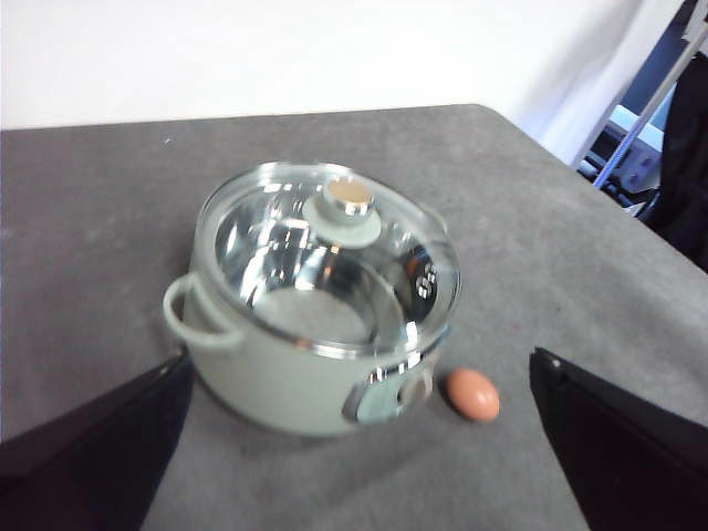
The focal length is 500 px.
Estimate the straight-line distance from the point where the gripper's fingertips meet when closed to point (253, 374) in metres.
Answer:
0.276

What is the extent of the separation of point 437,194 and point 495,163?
0.208 m

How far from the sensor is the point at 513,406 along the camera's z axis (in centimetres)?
55.2

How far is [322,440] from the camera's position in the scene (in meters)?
0.462

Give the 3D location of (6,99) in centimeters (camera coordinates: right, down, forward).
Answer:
(-44.5, -20.9, 62.8)

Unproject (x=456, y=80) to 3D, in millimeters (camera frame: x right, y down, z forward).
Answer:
(208, -411, 1112)

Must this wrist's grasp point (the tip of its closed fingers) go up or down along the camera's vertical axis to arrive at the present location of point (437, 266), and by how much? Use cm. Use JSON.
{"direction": "up", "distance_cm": 2.7}

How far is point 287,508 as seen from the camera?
1.347 ft

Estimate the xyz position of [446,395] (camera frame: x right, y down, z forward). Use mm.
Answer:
(90, 138, 536)

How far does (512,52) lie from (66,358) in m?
1.091

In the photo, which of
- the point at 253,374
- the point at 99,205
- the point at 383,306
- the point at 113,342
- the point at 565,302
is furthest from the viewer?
the point at 565,302

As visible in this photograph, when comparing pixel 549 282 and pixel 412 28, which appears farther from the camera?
pixel 412 28

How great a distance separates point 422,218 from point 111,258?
0.340m

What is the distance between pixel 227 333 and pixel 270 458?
13.4 cm

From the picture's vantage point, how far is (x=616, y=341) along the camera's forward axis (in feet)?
2.228

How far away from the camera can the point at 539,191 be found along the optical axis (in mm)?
934

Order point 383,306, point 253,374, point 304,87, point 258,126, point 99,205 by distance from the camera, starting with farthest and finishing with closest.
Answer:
point 304,87 > point 258,126 > point 99,205 > point 383,306 > point 253,374

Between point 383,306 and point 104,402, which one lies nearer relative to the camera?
point 104,402

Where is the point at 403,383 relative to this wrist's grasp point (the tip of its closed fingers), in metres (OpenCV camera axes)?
(0.033, 0.068, 0.274)

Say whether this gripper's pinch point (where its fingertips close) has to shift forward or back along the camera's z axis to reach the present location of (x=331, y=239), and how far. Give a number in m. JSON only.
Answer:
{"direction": "forward", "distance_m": 0.270}

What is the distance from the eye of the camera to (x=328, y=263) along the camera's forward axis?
0.570 meters

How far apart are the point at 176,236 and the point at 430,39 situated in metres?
0.664

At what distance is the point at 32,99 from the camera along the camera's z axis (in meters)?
0.647

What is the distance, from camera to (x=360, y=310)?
565 mm

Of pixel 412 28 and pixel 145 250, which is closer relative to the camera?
pixel 145 250

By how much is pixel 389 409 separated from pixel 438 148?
0.649 m

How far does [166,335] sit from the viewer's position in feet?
1.634
